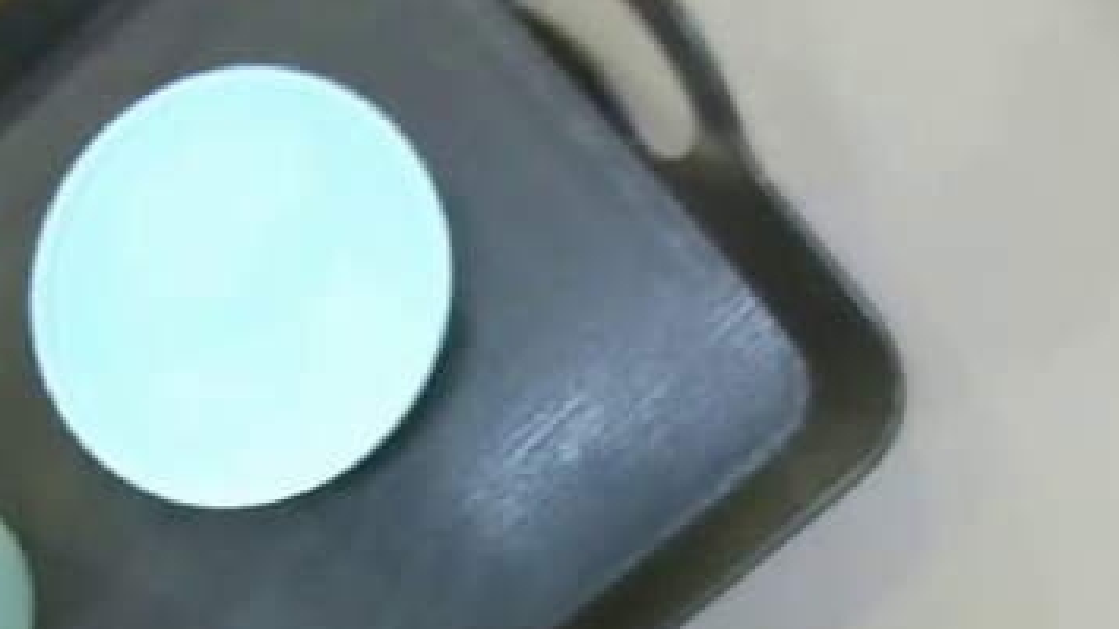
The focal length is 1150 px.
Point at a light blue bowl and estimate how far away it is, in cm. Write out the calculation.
Pixel: (244, 257)
Edge pixels: (240, 67), (240, 507)
Size in pixels = 507 - 67 = 440 px
Physical size ≈ 11.5 cm
Depth = focal length * physical size / size in pixels = 1150 * 11.5 / 440 = 30.1 cm
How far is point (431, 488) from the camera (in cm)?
33.4
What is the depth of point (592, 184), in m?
0.329
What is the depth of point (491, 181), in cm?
33.2
